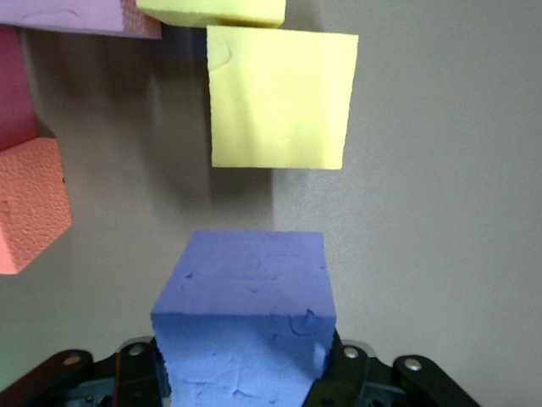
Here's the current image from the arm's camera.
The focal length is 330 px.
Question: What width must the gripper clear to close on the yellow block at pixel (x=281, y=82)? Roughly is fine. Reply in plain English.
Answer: The width across the yellow block at pixel (x=281, y=82) works out to 6 cm.

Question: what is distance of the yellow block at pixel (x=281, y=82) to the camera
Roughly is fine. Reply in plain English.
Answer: In camera coordinates, the yellow block at pixel (x=281, y=82) has a depth of 14 cm.

